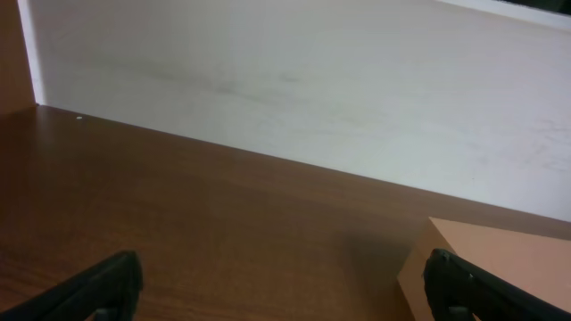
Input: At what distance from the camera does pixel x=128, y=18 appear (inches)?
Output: I'd say 21.9 inches.
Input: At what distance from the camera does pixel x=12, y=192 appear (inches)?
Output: I'd say 14.7 inches.
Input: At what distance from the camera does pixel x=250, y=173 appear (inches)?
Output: I'd say 21.9 inches.
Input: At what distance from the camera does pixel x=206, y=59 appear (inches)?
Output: I'd say 22.7 inches.
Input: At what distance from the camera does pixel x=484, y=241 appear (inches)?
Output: I'd say 12.2 inches.
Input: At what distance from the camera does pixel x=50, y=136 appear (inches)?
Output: I'd say 20.5 inches.
